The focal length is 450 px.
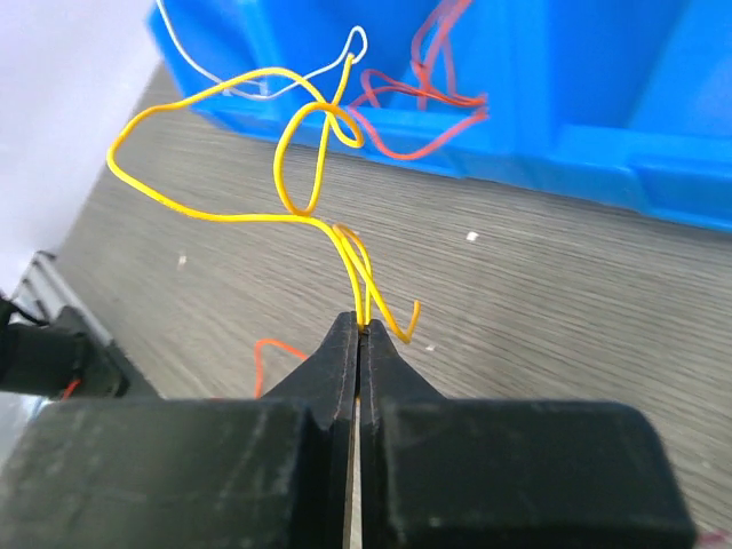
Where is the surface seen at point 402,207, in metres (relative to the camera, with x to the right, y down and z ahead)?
(0.021, -0.040, 0.269)

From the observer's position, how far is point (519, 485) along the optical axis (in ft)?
0.102

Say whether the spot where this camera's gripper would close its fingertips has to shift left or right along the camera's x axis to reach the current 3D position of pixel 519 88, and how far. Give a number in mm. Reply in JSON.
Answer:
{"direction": "right", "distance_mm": 55}

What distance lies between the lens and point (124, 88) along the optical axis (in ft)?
2.132

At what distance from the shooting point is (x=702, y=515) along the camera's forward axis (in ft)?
0.480

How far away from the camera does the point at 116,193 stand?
550 mm

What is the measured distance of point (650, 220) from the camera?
0.610 ft

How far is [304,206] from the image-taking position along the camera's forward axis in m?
0.324

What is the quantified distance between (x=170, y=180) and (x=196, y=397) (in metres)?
0.255

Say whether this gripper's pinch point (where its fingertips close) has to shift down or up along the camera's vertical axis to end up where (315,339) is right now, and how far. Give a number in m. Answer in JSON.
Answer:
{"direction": "down", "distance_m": 0.022}

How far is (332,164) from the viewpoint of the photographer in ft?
1.054

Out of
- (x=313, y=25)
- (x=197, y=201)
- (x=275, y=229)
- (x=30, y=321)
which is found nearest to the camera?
(x=313, y=25)

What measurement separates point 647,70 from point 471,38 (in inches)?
4.50

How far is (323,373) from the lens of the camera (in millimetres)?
95

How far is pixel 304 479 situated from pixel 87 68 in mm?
756

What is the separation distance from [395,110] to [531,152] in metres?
0.080

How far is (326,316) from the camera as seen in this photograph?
275mm

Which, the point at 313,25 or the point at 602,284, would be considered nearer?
the point at 602,284

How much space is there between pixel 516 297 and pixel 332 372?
13.8 centimetres

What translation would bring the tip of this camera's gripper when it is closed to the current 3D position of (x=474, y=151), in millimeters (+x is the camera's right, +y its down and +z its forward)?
(47, -69, 36)

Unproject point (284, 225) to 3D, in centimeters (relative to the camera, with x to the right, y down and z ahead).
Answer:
(-6.1, -3.5, 33.0)

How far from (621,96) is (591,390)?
124 mm

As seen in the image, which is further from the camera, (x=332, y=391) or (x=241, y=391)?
(x=241, y=391)

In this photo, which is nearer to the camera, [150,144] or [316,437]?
[316,437]

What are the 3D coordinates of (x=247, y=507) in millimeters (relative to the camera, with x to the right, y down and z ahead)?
(-8, 16, 30)

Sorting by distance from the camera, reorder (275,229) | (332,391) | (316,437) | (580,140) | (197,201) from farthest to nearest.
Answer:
(197,201) → (275,229) → (580,140) → (332,391) → (316,437)

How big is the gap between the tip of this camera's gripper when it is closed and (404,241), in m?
0.118
